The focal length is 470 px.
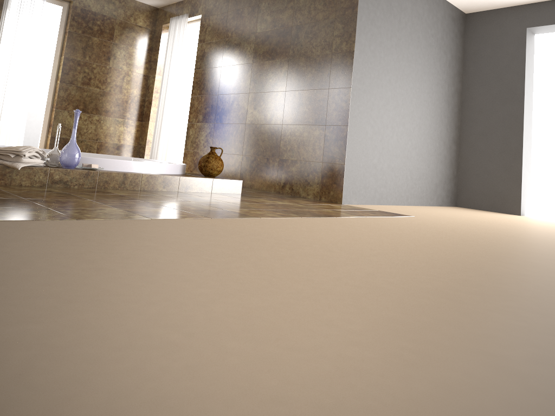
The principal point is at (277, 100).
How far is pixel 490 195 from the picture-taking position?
5561 millimetres

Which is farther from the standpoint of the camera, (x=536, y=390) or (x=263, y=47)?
(x=263, y=47)

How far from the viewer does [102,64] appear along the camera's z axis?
6.62m

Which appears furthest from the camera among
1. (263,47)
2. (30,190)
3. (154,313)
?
(263,47)

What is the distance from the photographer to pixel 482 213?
4.98m

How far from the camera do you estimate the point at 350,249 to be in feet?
5.99

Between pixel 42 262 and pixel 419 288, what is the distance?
998mm

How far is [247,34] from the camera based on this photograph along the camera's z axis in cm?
559

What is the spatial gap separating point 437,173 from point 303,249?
4.18m

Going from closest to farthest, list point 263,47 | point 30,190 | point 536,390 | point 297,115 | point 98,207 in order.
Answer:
point 536,390
point 98,207
point 30,190
point 297,115
point 263,47

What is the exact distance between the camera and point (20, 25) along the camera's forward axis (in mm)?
5890

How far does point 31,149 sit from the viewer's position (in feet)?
9.81

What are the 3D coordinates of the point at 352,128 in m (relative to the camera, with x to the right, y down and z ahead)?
(0.70, 0.26, 4.36)

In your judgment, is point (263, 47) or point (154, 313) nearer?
point (154, 313)

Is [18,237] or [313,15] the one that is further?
[313,15]

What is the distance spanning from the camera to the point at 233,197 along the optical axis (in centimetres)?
374

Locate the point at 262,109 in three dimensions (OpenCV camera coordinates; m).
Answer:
(-0.16, 0.10, 5.18)

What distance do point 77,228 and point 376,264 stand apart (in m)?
1.06

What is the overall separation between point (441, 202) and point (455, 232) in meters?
2.89

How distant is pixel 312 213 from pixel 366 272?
1.65m

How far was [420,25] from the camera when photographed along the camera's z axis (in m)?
5.31

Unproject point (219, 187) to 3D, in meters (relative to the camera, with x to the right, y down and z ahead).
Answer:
(-0.50, 0.75, 4.03)

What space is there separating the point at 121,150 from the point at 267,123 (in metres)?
2.79
